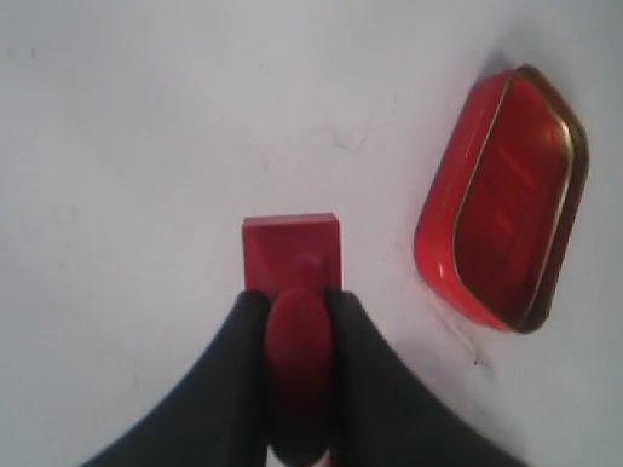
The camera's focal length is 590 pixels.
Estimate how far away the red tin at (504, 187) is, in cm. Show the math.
Real size ≈ 13.3 cm
Endpoints: (469, 317), (537, 71)
Size in pixels = √((537 - 469)² + (317 - 71)²) = 255 px
Distance = focal length × real size / size in pixels = 590 × 13.3 / 255 = 30.8 cm
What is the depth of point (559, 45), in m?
0.375
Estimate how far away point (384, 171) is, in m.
0.271
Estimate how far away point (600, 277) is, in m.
0.374
